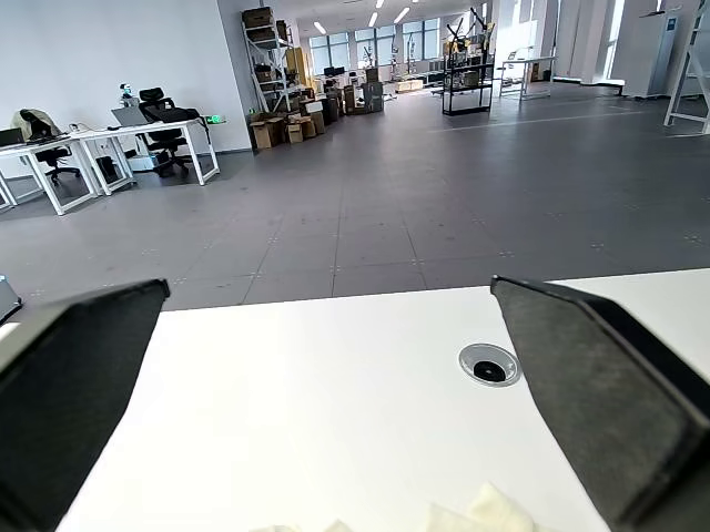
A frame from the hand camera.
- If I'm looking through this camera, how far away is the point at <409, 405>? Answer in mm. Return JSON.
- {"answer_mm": 342}
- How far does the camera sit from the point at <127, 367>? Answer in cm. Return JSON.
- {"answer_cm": 8.3}
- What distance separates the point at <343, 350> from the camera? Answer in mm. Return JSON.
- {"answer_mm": 415}
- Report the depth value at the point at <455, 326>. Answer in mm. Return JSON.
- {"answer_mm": 427}
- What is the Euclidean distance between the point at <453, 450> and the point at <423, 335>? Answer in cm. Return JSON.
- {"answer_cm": 14.8}
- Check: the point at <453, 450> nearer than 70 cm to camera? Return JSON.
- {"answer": true}
